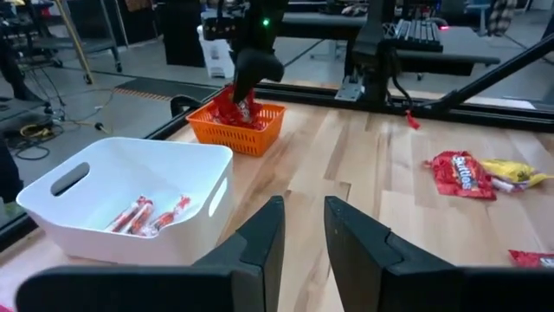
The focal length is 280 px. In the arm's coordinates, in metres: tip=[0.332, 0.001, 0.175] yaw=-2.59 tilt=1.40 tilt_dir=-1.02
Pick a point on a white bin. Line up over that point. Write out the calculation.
White bin: pixel (122, 169)
Where the gripper would land: below the image
Error right in the image ≈ -0.228 m
Error up in the image ≈ 0.245 m
Image right, in the arm's axes = (cos(yaw), sin(yaw)) = (cos(-2.59), sin(-2.59)) = (-0.852, -0.524)
Image up, in the arm's axes = (-sin(yaw), cos(yaw)) = (0.524, -0.852)
Move = error right * image right + error up * image up = -0.228 * (-0.852, -0.524) + 0.245 * (0.524, -0.852) = (0.323, -0.089) m
Target = tip + move = (0.332, 0.001) + (0.323, -0.089) = (0.655, -0.088) m
Length of the move = sqrt(0.323^2 + (-0.089)^2) = 0.335 m
Lined up already (within 0.02 m)? 0.335 >= 0.02, so no
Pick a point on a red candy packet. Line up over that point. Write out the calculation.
Red candy packet: pixel (462, 178)
Where the gripper would land: below the image
Error right in the image ≈ 0.257 m
Error up in the image ≈ 0.249 m
Image right, in the arm's axes = (cos(yaw), sin(yaw)) = (cos(-2.59), sin(-2.59)) = (-0.852, -0.524)
Image up, in the arm's axes = (-sin(yaw), cos(yaw)) = (0.524, -0.852)
Move = error right * image right + error up * image up = 0.257 * (-0.852, -0.524) + 0.249 * (0.524, -0.852) = (-0.088, -0.347) m
Target = tip + move = (0.332, 0.001) + (-0.088, -0.347) = (0.244, -0.346) m
Length of the move = sqrt((-0.088)^2 + (-0.347)^2) = 0.358 m
Lined up already (within 0.02 m)? 0.358 >= 0.02, so no
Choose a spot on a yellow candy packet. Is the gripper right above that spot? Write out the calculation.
Yellow candy packet: pixel (516, 176)
Where the gripper would land: below the image
Error right in the image ≈ 0.336 m
Error up in the image ≈ 0.252 m
Image right, in the arm's axes = (cos(yaw), sin(yaw)) = (cos(-2.59), sin(-2.59)) = (-0.852, -0.524)
Image up, in the arm's axes = (-sin(yaw), cos(yaw)) = (0.524, -0.852)
Move = error right * image right + error up * image up = 0.336 * (-0.852, -0.524) + 0.252 * (0.524, -0.852) = (-0.154, -0.391) m
Target = tip + move = (0.332, 0.001) + (-0.154, -0.391) = (0.178, -0.390) m
Length of the move = sqrt((-0.154)^2 + (-0.391)^2) = 0.420 m
Lined up (within 0.02 m)? 0.420 >= 0.02, so no
